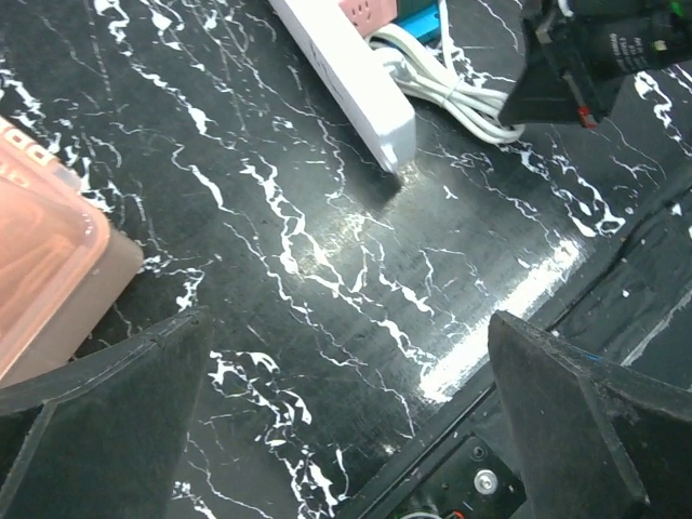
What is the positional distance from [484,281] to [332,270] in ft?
0.452

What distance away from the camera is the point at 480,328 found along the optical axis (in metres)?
0.413

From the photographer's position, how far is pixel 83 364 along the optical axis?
98 millimetres

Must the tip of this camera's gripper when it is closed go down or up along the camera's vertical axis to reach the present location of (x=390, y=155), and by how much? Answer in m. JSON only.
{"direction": "up", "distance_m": 0.100}

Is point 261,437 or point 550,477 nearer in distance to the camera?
point 550,477

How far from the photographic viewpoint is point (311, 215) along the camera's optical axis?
0.429m

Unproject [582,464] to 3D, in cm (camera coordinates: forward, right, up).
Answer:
(8.7, 4.5, -3.9)

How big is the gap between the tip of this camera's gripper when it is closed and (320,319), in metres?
0.268

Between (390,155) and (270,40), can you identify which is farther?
(270,40)

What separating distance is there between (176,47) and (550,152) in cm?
37.4

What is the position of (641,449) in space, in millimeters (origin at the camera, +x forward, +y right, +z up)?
(69, 45, -29)

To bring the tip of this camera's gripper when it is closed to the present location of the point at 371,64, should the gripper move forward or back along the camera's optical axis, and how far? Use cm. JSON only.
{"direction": "forward", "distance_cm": 19.6}

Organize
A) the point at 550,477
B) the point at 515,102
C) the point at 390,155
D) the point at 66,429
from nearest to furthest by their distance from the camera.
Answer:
1. the point at 66,429
2. the point at 550,477
3. the point at 390,155
4. the point at 515,102

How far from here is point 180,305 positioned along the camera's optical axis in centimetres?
41.6

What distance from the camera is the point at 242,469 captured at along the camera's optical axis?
39.4 cm

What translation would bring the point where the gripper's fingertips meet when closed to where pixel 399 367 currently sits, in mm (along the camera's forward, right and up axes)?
(259, 47, -75)

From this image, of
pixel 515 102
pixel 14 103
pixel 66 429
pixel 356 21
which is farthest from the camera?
pixel 14 103

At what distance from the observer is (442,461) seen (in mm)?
397

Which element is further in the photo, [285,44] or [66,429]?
[285,44]

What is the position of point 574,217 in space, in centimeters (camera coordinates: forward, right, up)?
(42.9, 21.3, 3.9)

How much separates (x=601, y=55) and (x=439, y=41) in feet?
0.630

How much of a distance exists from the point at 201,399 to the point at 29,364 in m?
0.131

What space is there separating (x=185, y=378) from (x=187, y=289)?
0.301m

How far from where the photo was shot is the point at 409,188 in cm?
43.3

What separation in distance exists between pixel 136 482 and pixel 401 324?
1.067ft

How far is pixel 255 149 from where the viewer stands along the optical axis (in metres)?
0.439

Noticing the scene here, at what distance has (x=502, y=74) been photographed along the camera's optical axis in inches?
17.77
